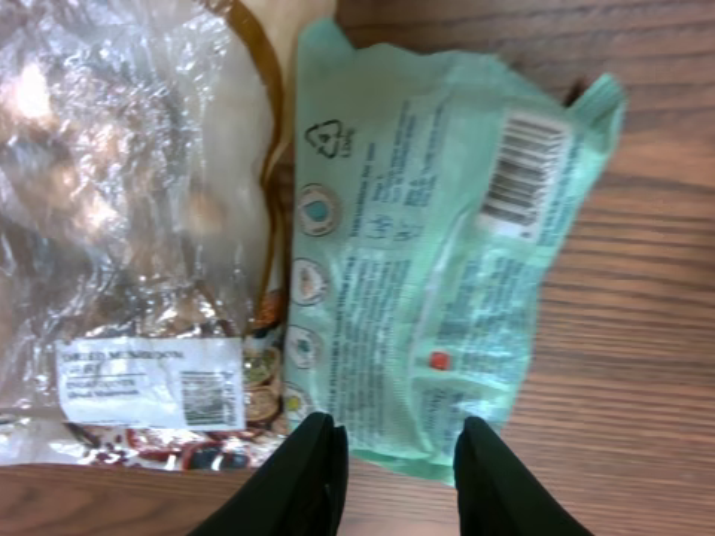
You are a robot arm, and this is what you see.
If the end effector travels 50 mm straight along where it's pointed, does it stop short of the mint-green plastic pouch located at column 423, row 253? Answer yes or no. No
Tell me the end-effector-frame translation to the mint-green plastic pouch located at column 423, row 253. Right: 8 mm; up: 24 mm; forward: 35 mm
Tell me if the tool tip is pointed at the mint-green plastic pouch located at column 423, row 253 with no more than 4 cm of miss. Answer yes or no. Yes
